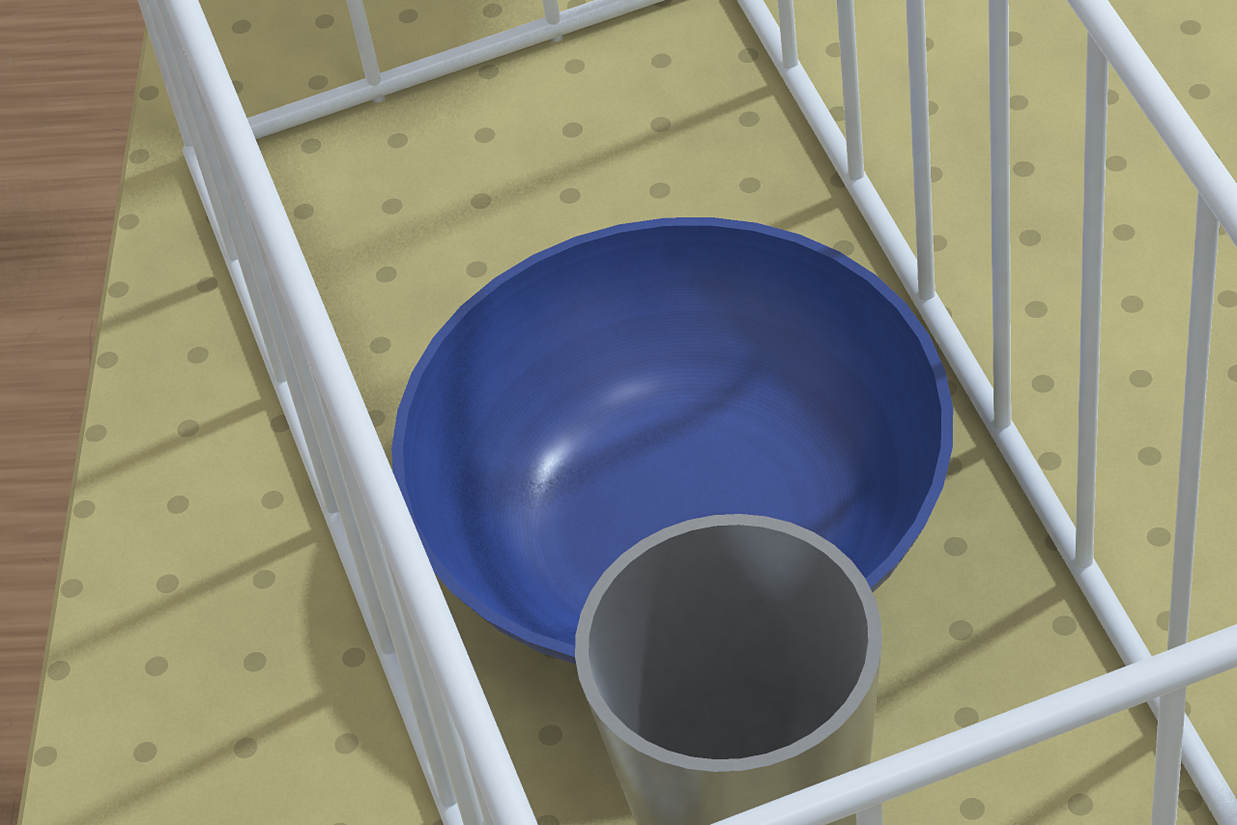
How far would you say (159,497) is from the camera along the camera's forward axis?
84.0 centimetres

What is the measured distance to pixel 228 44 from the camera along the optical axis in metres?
0.949

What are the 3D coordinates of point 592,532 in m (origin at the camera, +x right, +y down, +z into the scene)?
(-0.007, 0.033, 0.811)

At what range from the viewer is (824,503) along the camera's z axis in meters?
0.808

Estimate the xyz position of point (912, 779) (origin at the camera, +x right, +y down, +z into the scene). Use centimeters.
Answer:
(5.1, 6.3, 51.9)

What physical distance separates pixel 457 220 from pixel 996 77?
9.11 inches

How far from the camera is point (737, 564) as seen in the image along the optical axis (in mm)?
685

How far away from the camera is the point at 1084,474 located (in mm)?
751

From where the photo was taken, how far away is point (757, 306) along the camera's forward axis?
2.716ft

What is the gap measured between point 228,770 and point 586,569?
4.27 inches

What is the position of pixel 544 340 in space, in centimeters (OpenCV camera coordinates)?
(-2.0, -2.0, 82.8)

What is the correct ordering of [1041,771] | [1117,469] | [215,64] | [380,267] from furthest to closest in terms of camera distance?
[380,267] > [1117,469] > [1041,771] > [215,64]

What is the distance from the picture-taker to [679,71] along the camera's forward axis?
92.0 centimetres

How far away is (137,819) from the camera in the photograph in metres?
0.776

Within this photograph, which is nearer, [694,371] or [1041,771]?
[1041,771]

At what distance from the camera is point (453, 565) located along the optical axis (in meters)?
0.775

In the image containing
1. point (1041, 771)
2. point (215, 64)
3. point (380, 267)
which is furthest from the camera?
point (380, 267)

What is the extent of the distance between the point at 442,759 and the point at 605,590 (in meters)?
0.097

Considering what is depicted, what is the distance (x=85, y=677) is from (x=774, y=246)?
0.720 feet

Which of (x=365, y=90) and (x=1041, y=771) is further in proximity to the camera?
(x=365, y=90)

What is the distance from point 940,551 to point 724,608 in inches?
4.78

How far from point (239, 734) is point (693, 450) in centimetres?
14.6

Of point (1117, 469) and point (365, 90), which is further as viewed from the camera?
point (365, 90)
